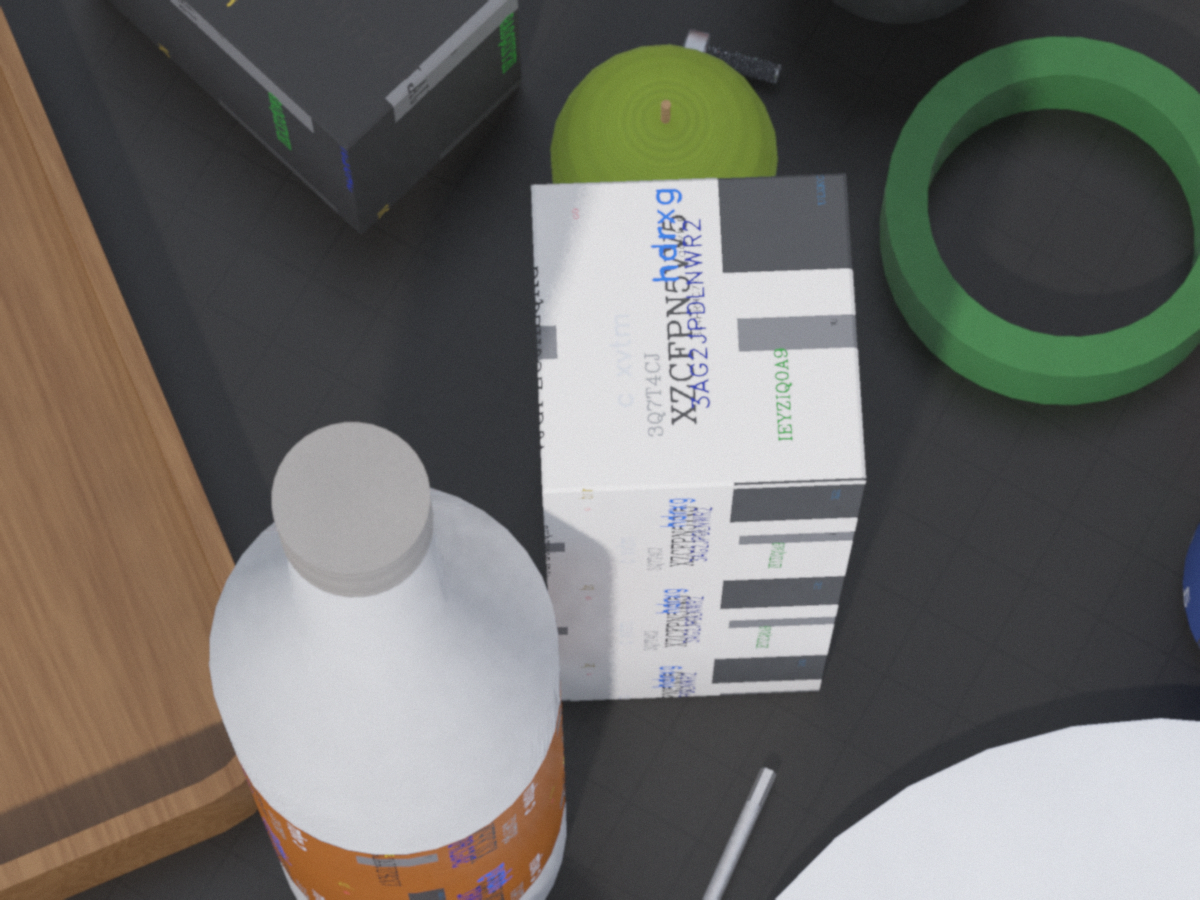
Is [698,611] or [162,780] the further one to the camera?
[162,780]

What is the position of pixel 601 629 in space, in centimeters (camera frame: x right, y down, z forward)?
(0.0, 4.5, 95.5)

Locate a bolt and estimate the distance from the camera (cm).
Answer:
(733,59), 107.3 cm

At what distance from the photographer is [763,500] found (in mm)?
854

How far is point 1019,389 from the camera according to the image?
104.3 centimetres

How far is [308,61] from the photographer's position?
101.2cm

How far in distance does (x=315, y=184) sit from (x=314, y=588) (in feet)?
1.087

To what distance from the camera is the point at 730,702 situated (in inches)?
40.38

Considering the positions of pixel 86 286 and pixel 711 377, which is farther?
pixel 86 286

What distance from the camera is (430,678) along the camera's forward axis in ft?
2.607

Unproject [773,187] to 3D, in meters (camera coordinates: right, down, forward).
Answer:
(0.039, -0.059, 0.862)

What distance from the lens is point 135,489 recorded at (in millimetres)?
1040

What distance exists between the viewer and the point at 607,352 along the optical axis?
0.851 m

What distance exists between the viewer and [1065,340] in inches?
40.58

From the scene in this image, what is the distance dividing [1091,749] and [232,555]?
235 millimetres

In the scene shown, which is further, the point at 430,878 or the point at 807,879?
the point at 807,879

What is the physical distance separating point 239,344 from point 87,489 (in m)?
0.058

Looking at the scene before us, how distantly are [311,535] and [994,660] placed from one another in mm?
345
